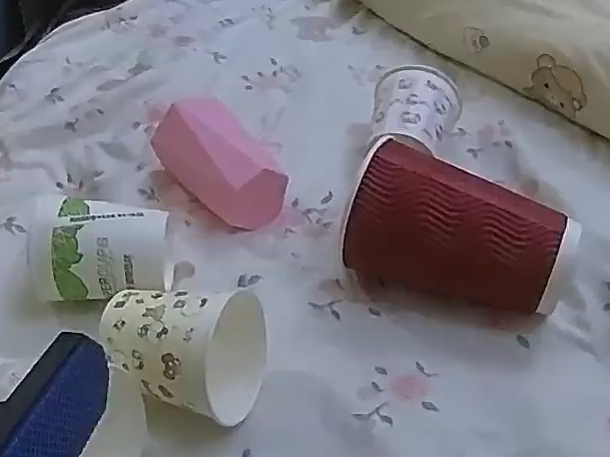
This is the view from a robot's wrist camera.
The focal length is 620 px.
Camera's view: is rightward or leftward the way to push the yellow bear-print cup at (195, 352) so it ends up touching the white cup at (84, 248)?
leftward
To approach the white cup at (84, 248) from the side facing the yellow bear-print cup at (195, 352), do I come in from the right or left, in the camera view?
right
